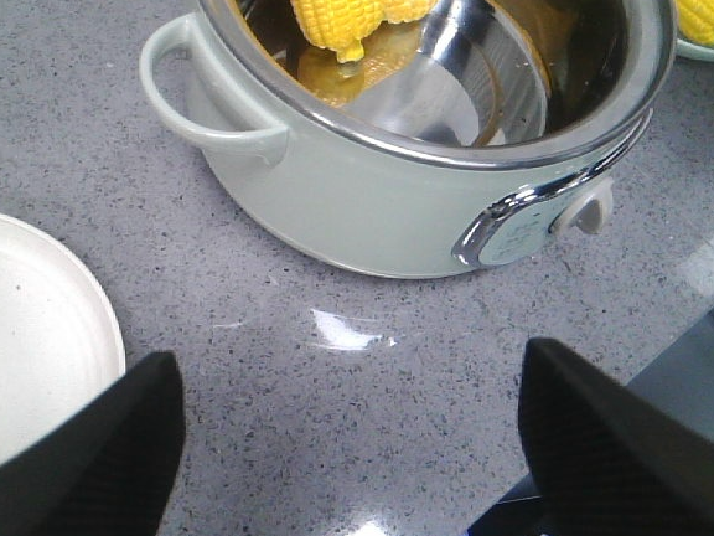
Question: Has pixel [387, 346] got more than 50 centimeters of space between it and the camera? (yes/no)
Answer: no

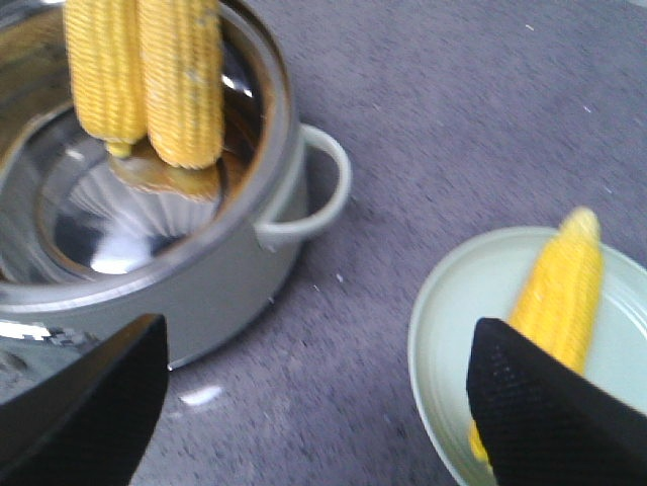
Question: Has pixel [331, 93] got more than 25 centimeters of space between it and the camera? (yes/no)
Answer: yes

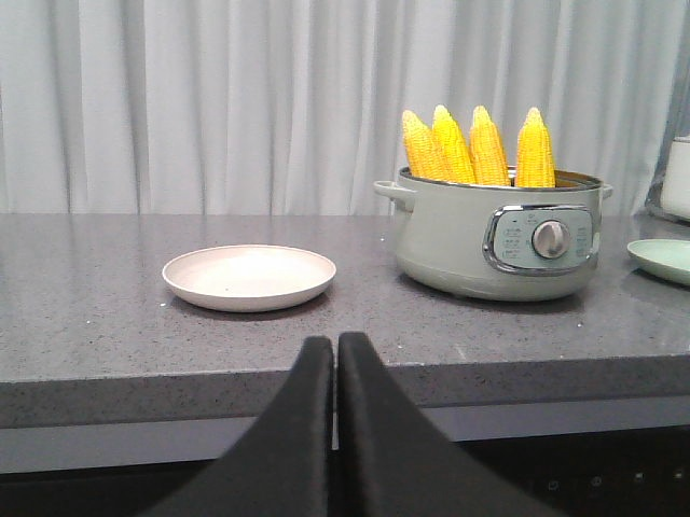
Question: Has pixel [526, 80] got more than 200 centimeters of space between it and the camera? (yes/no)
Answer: no

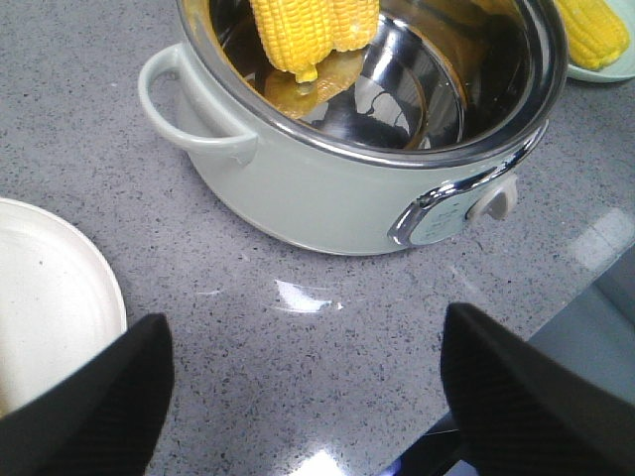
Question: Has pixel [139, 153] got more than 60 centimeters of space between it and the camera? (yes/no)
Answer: no

